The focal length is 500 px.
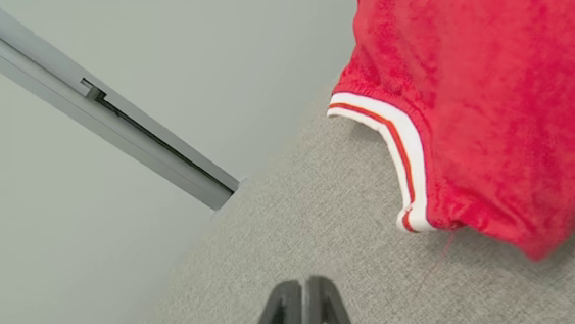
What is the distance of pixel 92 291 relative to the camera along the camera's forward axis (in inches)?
32.47

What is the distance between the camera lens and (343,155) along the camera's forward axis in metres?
0.318

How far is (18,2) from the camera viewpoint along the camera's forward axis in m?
0.668

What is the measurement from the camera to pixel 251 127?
30.89 inches

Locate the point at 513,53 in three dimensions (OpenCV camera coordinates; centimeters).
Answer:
(7.5, -3.5, 17.5)

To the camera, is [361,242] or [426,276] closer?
[426,276]

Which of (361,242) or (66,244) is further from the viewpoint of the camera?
(66,244)

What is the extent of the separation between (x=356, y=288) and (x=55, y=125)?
24.57 inches

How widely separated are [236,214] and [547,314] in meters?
0.278

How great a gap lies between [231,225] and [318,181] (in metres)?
0.100

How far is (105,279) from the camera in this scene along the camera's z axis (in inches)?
32.32

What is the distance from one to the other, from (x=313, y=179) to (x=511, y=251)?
165 mm

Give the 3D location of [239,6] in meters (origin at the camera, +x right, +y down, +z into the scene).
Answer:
(-0.064, -0.204, 0.721)

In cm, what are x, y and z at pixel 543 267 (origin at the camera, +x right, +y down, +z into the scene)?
(8.7, 3.6, 16.7)

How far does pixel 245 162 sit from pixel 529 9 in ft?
2.105

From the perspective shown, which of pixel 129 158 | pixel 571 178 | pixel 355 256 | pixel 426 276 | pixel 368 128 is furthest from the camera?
pixel 129 158

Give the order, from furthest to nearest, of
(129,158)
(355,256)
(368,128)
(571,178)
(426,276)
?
(129,158) → (368,128) → (355,256) → (426,276) → (571,178)

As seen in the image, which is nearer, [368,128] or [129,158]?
[368,128]

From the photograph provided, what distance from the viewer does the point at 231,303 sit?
30.4 cm

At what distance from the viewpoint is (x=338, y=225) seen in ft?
0.888

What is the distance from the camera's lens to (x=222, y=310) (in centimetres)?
31.0

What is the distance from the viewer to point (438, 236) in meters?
0.210

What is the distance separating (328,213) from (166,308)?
0.174m
